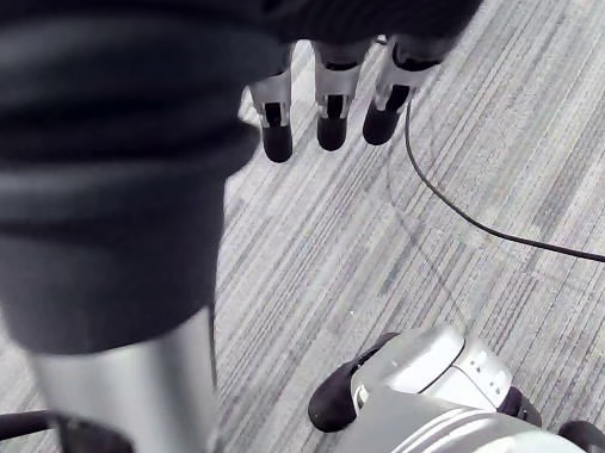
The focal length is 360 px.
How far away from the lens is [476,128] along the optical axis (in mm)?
632

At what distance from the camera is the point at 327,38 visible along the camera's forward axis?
2.57 inches

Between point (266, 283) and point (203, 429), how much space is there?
0.556 metres

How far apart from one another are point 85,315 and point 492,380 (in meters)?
0.356

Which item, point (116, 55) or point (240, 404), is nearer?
point (116, 55)

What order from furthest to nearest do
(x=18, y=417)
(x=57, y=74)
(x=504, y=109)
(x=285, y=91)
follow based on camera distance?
(x=504, y=109) > (x=18, y=417) > (x=285, y=91) > (x=57, y=74)

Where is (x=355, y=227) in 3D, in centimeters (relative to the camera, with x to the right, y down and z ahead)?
(9.0, 0.1, 64.0)

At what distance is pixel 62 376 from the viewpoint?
0.079 metres

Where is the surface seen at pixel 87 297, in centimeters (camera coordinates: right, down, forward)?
(-3.5, 1.2, 5.8)

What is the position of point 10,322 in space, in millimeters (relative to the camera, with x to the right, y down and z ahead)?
(-52, 17, 62)

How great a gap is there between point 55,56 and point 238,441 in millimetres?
678

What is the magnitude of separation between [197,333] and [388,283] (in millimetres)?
545

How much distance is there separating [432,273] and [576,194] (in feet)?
0.811

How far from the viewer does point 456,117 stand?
645 mm

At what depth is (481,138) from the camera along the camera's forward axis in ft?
2.054

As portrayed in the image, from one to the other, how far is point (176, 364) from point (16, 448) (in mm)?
917

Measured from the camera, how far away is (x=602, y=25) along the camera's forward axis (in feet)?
2.053

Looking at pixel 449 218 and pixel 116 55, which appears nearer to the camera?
pixel 116 55

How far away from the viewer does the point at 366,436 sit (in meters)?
0.264

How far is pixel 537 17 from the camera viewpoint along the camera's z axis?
654 millimetres

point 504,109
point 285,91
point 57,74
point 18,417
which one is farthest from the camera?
point 504,109

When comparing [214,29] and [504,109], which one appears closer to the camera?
[214,29]

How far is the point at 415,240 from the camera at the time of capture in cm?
61.1
